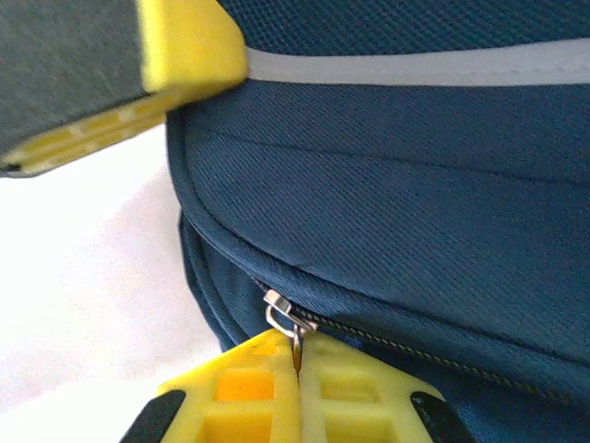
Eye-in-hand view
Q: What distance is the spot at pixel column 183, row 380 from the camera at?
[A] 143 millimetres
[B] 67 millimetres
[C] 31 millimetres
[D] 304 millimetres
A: B
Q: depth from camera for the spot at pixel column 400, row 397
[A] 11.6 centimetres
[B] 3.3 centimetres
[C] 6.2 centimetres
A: C
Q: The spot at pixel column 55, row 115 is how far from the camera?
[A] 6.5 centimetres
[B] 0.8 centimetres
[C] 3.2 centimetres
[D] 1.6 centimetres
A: A
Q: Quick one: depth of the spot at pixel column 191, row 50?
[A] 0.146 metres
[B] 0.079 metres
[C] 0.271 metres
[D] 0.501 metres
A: B
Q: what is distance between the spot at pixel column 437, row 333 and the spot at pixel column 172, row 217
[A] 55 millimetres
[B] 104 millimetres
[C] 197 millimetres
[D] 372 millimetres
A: C
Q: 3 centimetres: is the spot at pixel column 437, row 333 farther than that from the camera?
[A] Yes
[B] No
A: A
